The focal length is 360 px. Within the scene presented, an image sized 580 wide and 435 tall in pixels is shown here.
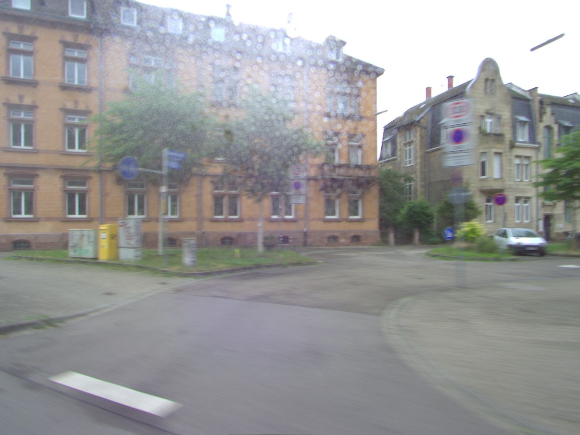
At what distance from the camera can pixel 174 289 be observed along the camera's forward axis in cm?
830

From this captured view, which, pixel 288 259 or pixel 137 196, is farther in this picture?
pixel 137 196

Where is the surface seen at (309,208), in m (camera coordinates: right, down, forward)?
(1.38, -0.59, 25.49)

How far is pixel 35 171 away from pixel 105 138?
404 inches

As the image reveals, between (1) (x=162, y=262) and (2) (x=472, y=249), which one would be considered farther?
(2) (x=472, y=249)

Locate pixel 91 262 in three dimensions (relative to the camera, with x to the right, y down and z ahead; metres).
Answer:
(-6.82, 1.50, 11.85)

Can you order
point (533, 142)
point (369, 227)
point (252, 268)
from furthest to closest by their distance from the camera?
point (533, 142) → point (369, 227) → point (252, 268)

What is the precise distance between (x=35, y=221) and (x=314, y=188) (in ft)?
57.2

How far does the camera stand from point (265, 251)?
59.0 ft

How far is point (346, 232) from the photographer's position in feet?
86.8

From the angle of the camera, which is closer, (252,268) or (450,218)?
(252,268)

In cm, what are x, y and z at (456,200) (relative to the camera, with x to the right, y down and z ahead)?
(1363, -133, 3018)

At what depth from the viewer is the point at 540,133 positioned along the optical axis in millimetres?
34407

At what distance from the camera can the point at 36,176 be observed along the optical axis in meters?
19.3

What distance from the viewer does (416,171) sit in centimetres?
3605

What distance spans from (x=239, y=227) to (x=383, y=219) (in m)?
15.5

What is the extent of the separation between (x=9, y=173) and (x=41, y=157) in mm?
1780

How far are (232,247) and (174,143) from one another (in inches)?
311

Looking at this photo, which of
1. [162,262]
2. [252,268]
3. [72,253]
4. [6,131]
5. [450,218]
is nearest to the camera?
[162,262]

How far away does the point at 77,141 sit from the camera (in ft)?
66.2

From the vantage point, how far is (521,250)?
19132 millimetres

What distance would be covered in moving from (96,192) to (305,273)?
15.2m

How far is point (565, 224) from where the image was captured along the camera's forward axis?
35356 millimetres
